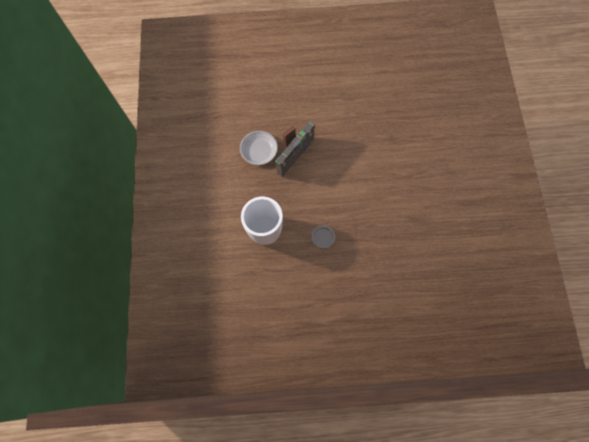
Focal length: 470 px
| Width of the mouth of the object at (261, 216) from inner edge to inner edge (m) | 0.076 m |
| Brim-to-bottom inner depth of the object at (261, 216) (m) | 0.092 m |
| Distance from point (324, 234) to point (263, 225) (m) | 0.139 m |
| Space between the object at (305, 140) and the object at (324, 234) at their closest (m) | 0.149 m |
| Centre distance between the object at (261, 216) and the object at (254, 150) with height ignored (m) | 0.200 m |
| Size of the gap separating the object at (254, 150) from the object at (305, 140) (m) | 0.028 m |
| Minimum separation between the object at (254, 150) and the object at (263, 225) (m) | 0.117 m |
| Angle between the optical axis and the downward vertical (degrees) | 18° |
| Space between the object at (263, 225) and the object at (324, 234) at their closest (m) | 0.069 m |
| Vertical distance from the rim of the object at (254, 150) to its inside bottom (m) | 0.013 m |
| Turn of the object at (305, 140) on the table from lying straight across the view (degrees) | 52° |
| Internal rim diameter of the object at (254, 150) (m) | 0.084 m |
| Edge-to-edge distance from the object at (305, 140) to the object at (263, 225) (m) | 0.091 m |
